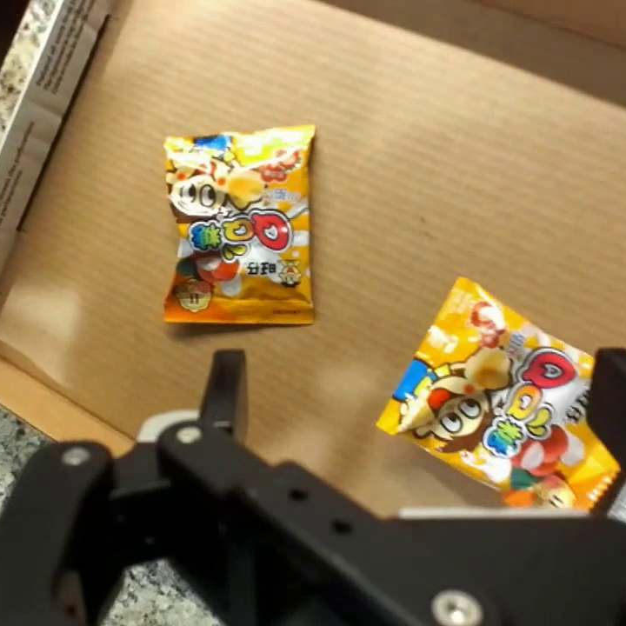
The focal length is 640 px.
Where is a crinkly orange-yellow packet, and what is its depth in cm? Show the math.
Position in the image: (488, 405)
Edge pixels: (476, 479), (559, 340)
Span in the image = √((559 − 476)² + (479 − 340)²) = 162 px
True span ≈ 8.0 cm
Distance from the camera = focal length × true span ÷ span in the image = 640 × 8.0 ÷ 162 = 31.6 cm
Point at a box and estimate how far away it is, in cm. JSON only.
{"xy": [565, 140], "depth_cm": 32.9}
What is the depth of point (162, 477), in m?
0.111
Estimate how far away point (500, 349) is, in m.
0.317
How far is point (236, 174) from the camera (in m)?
0.366
